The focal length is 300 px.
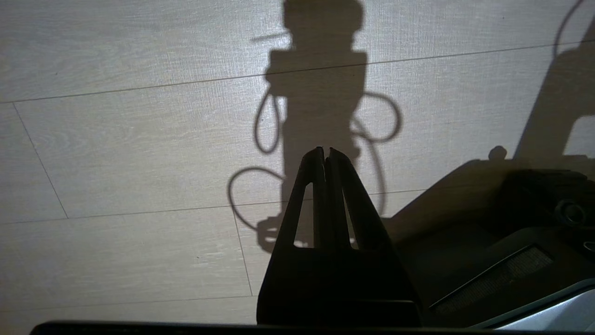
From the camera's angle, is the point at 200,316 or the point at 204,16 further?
the point at 200,316

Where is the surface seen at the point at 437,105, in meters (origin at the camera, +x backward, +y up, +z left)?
(-0.422, 0.092, -0.195)

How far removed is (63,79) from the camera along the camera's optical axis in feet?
1.38

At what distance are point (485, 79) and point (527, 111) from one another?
0.08m

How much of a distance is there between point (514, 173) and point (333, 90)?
1.006 ft

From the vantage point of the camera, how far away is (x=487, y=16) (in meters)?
0.38

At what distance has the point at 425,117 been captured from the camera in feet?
1.41

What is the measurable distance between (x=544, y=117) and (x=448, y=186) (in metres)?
0.16

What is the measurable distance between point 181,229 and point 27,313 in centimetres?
42.5

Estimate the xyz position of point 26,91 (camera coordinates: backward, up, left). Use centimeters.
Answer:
(-43.1, 11.4, 38.8)

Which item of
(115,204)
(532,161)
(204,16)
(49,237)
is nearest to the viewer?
(204,16)

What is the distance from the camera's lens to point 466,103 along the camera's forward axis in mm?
421

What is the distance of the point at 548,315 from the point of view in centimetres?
24.6

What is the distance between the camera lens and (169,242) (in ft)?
1.74

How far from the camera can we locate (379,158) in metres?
0.46

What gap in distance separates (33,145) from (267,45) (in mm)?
396

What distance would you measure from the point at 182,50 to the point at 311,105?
18.7 centimetres

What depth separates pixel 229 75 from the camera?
1.353 feet

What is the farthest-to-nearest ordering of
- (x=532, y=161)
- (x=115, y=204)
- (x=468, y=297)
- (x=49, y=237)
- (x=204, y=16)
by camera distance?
(x=49, y=237) → (x=115, y=204) → (x=532, y=161) → (x=204, y=16) → (x=468, y=297)

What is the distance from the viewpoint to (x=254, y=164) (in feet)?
1.52

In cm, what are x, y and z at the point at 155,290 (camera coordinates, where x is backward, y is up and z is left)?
(-58.4, -23.1, 27.5)

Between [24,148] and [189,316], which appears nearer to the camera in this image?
[24,148]

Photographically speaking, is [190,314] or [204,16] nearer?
[204,16]
